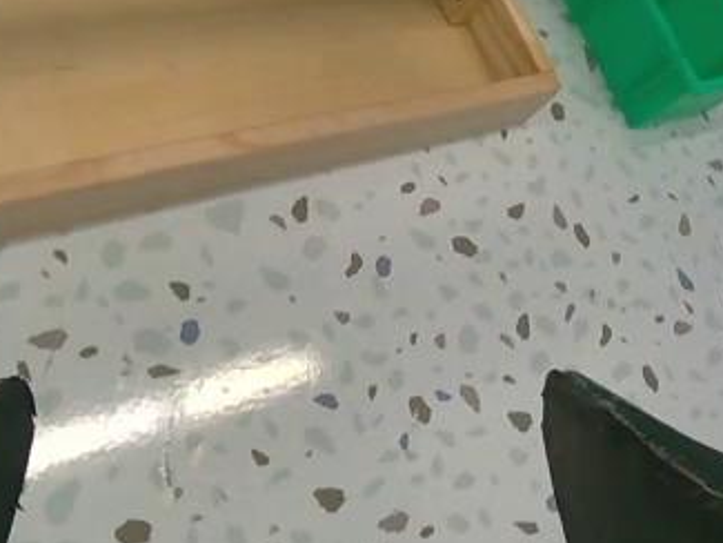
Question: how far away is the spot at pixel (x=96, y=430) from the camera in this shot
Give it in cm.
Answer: 47.2cm

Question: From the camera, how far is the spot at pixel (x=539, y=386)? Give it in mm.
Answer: 612mm

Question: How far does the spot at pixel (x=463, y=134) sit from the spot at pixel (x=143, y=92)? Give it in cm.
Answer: 24.4cm

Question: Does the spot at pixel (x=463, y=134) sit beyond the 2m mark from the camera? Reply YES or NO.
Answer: NO

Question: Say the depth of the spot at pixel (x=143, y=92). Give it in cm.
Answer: 55.4cm

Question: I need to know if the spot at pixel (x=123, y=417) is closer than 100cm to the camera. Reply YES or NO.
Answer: YES

